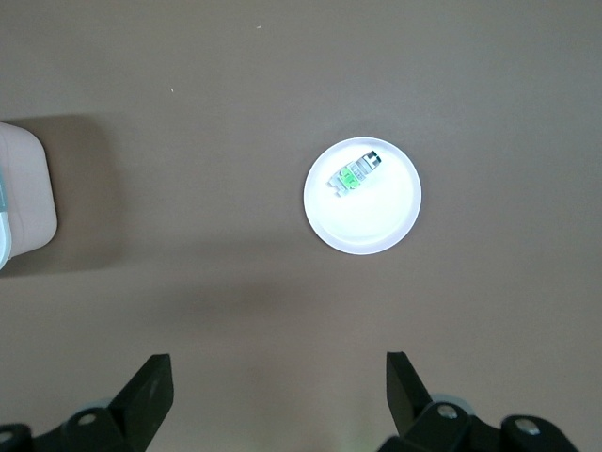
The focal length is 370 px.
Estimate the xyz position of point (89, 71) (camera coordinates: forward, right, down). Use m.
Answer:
(0.575, -0.340, -0.249)

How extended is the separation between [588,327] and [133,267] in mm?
780

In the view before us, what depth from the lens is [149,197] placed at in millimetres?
601

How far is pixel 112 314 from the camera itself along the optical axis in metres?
0.631

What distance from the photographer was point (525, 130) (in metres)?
0.569

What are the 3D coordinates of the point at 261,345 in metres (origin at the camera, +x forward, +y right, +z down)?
(0.631, -0.071, 0.204)

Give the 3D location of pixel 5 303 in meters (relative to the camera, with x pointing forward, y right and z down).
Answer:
(0.633, -0.523, 0.134)

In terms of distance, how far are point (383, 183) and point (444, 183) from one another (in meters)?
0.099

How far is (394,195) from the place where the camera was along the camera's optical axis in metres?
0.586

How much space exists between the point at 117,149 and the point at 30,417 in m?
0.520

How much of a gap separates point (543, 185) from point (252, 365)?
570mm

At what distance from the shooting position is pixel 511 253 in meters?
0.597

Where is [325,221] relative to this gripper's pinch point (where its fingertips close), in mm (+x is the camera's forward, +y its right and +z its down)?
(431, 48, -69)

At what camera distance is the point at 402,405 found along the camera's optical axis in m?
0.126

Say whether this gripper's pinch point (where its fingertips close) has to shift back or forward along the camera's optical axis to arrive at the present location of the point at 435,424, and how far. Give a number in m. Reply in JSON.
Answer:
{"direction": "back", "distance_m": 0.065}

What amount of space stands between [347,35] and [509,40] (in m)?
0.247

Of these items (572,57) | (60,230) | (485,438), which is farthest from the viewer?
(60,230)

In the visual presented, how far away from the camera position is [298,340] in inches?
24.73

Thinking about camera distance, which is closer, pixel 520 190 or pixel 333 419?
pixel 520 190

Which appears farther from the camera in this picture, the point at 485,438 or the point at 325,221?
the point at 325,221

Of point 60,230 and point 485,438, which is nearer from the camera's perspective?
point 485,438

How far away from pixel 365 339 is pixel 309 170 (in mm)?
302

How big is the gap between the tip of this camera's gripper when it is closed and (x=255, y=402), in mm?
550

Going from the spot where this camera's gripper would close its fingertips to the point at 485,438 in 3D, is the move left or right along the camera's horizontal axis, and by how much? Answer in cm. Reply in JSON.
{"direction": "right", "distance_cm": 6.1}

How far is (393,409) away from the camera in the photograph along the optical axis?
0.446 ft

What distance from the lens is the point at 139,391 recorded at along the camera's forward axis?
0.120 meters

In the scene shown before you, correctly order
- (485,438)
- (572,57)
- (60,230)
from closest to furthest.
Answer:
(485,438) < (572,57) < (60,230)
